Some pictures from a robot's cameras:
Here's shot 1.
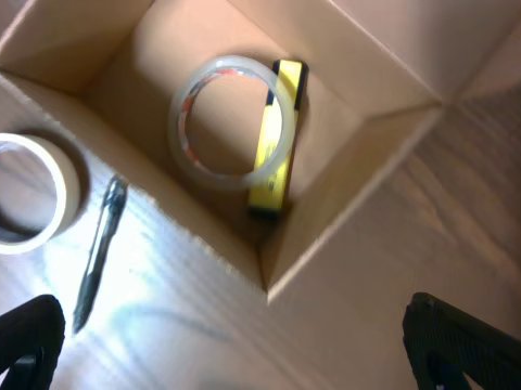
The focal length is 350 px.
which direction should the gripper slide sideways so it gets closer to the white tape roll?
left
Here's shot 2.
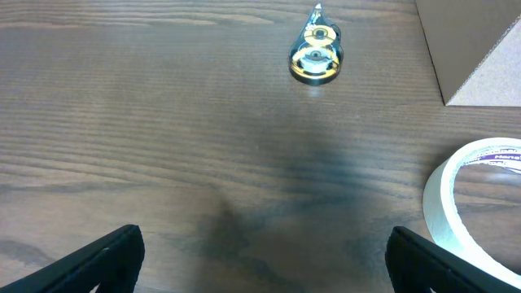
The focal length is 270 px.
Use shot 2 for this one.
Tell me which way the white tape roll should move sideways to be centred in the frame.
left
